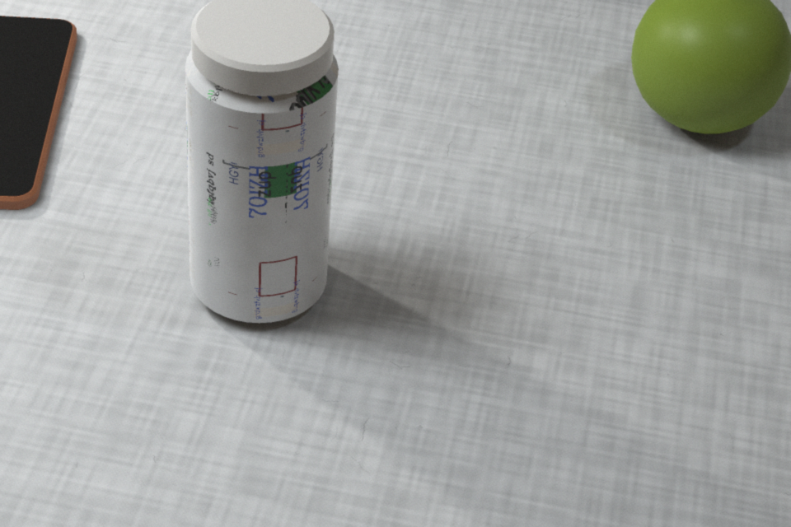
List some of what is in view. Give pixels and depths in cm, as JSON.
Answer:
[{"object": "jar", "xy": [260, 156], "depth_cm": 64.8}]

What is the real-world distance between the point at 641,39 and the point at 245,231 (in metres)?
0.26

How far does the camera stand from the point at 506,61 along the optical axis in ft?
2.90

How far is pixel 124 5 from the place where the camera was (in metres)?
0.90

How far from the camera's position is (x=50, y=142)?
0.80 metres

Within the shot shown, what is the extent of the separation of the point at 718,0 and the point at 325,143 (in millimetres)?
248

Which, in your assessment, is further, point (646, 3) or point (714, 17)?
point (646, 3)

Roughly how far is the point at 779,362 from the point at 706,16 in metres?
0.18

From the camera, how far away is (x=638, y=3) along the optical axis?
0.93m

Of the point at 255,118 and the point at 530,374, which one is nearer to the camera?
the point at 255,118

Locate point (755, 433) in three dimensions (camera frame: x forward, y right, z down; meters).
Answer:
(0.691, 0.154, 0.073)

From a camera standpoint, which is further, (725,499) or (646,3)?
(646,3)

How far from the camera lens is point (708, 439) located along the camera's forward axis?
687mm

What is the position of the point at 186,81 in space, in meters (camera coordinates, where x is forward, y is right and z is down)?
(0.652, -0.084, -0.073)

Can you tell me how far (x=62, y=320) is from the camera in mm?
712

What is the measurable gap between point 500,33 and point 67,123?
247 mm

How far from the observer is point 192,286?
724 mm

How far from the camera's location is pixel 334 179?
797mm
